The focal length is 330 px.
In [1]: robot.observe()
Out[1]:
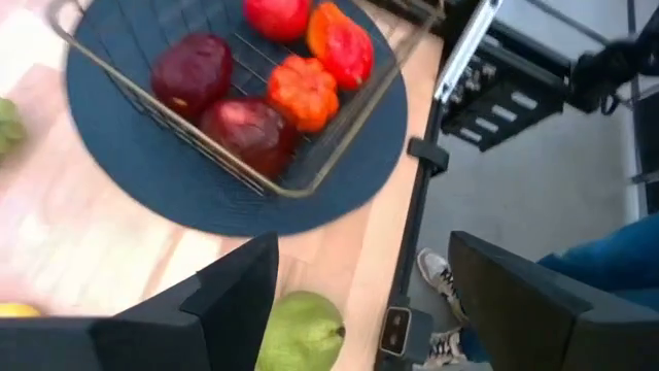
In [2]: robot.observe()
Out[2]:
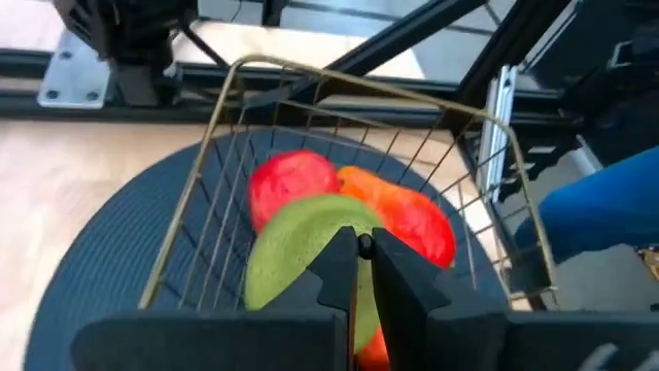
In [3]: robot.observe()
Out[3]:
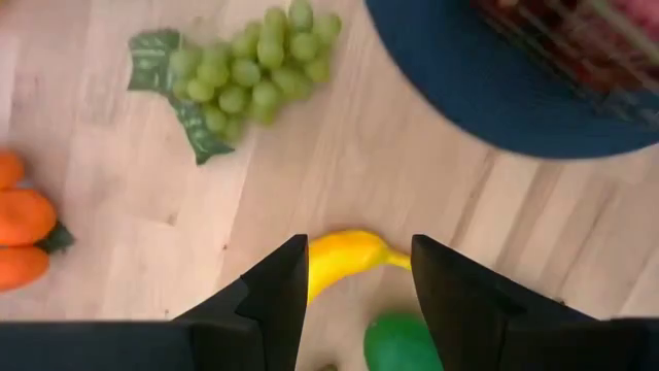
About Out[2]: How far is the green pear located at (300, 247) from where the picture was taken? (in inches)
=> The camera is 5.1 in from the green pear located at (300, 247).
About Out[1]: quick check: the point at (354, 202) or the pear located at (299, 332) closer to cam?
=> The pear located at (299, 332), I think.
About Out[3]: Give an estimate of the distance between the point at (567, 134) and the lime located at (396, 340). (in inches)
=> roughly 8.7 in
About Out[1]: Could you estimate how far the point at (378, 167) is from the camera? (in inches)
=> I'd say 15.6 in.
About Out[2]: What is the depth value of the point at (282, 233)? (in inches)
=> About 5.4 in from the camera.
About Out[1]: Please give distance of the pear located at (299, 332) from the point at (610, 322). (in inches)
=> Approximately 9.0 in.
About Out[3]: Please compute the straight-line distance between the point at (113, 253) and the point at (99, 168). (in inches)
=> I get 2.9 in.
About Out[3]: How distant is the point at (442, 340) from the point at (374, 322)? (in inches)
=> About 8.4 in apart.
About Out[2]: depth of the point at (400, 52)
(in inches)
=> The depth is 12.4 in.
